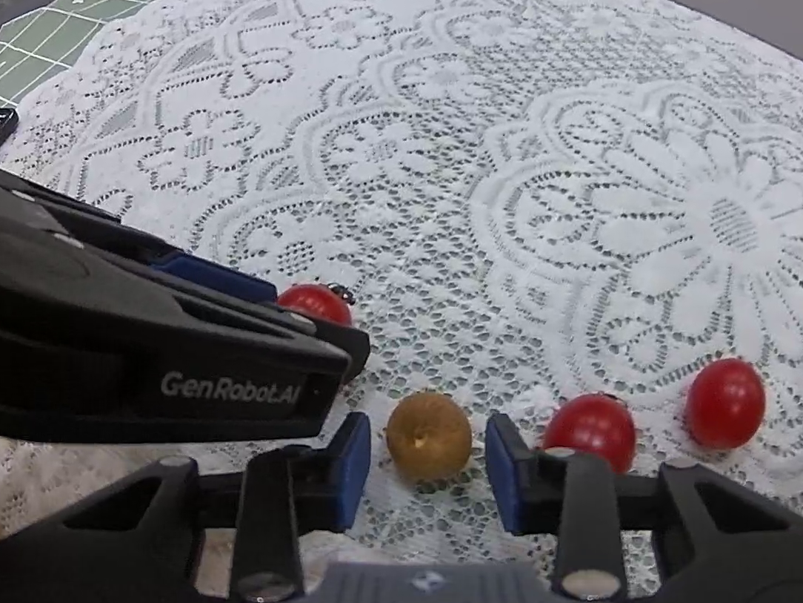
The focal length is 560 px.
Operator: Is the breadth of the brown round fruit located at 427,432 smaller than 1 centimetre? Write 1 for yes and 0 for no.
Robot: 0
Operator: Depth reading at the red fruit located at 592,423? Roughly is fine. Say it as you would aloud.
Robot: sixteen centimetres
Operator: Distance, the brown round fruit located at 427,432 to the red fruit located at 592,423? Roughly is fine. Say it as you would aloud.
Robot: five centimetres
